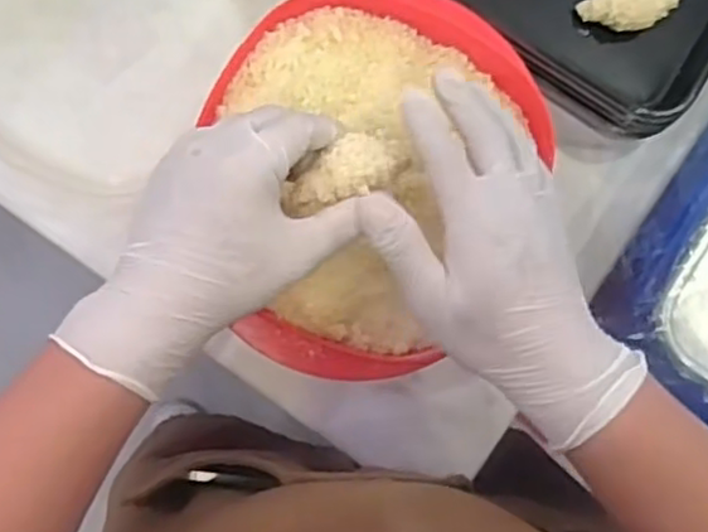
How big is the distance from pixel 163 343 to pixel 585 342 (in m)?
0.207

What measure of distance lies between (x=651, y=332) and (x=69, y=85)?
1.363 ft

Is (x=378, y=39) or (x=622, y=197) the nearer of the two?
(x=378, y=39)

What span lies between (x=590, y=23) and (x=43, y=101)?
0.382 m

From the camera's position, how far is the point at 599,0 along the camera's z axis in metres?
0.570

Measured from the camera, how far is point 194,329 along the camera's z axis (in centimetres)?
39.1

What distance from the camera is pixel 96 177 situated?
567 millimetres

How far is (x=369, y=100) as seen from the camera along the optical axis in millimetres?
510

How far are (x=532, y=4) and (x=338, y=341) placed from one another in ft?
0.925

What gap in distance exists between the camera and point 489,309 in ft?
1.292

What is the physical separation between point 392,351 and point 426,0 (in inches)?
8.70

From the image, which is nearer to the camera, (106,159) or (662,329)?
(662,329)

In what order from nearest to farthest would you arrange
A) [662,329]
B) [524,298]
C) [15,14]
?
[524,298]
[662,329]
[15,14]

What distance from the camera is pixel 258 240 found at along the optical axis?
0.394 metres

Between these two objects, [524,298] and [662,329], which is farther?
[662,329]

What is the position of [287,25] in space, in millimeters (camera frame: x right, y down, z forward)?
(-41, -148, 506)

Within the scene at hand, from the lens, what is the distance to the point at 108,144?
56.9cm

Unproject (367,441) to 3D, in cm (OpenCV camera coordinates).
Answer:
(0.9, 11.9, 56.2)

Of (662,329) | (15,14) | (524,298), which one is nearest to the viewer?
(524,298)

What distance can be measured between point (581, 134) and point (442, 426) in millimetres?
232

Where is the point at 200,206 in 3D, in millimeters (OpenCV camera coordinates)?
(-71, -28, 381)

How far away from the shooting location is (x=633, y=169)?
1.978ft

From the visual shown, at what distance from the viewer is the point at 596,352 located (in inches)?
16.28
